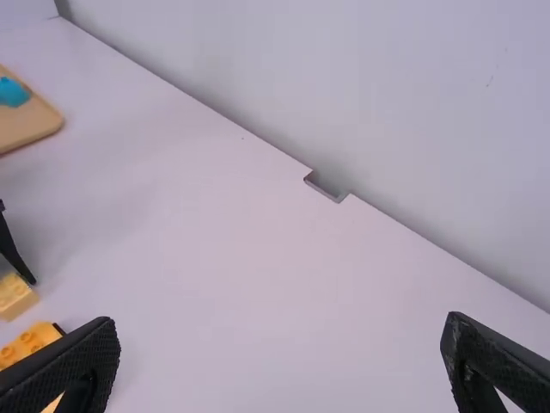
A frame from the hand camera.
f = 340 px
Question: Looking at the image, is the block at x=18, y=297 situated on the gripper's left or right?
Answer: I'd say left.

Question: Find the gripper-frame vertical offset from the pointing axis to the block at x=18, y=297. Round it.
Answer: It's 0.14 metres down.

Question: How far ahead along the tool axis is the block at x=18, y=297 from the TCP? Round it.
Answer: 0.18 metres or so.

